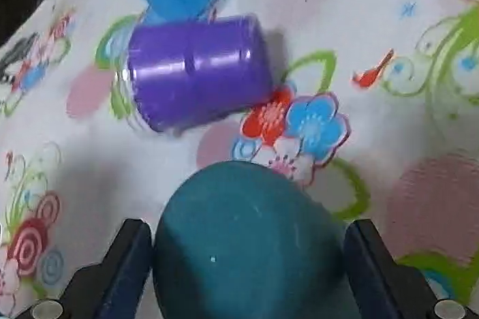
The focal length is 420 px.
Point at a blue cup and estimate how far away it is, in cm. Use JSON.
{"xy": [249, 275], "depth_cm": 9.8}
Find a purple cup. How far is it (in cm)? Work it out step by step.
Location: (188, 72)
Edge pixels: (128, 81), (269, 66)
Span in the image = √((269 − 128)² + (81 − 66)²) = 142 px
Real span ≈ 8.0 cm
Distance = focal length × real span / span in the image = 420 × 8.0 / 142 = 23.7 cm
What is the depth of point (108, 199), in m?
0.285
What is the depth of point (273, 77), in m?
0.270
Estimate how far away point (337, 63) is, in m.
0.253
